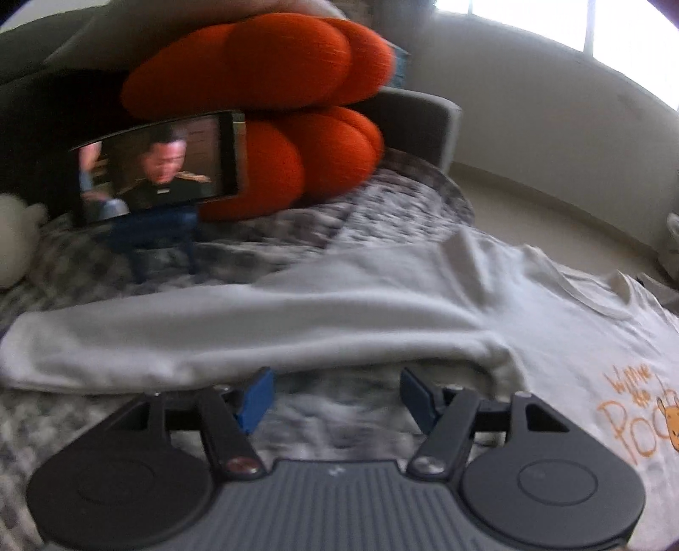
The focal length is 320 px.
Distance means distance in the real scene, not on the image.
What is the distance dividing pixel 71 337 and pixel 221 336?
5.44 inches

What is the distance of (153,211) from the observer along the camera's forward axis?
0.22m

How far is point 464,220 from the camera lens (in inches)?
19.80

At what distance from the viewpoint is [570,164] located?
1.42 metres

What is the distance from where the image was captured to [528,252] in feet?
0.90

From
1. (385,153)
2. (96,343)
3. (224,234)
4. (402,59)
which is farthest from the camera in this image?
(402,59)

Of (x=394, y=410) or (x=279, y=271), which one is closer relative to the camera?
(x=394, y=410)

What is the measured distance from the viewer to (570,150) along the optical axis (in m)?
1.38

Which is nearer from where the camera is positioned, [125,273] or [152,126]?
[152,126]

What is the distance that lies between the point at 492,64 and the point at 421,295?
194.2cm

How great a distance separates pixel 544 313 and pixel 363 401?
0.556ft

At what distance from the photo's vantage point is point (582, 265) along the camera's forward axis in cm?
115.1

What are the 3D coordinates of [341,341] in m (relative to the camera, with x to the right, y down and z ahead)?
(0.003, 0.024, 0.176)

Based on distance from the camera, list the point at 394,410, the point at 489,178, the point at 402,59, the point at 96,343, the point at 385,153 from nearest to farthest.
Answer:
the point at 394,410, the point at 96,343, the point at 385,153, the point at 402,59, the point at 489,178

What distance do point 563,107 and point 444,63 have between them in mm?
763

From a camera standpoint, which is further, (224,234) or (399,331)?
(224,234)

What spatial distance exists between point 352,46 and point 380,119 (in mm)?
213

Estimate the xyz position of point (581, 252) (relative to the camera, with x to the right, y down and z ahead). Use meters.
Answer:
(1.246, -0.232, 1.243)

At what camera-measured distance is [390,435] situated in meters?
0.14

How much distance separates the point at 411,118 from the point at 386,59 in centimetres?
16.2

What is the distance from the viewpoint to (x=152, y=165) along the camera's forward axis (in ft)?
0.69

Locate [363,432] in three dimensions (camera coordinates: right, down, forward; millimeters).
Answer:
(14, 65, 144)

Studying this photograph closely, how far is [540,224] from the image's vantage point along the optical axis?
4.657ft
